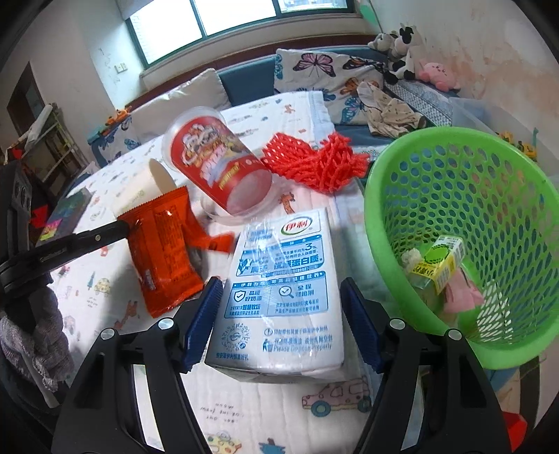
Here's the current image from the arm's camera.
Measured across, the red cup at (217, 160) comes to 6 cm.
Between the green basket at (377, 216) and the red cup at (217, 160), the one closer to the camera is the green basket.
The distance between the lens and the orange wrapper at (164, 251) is 18 cm.
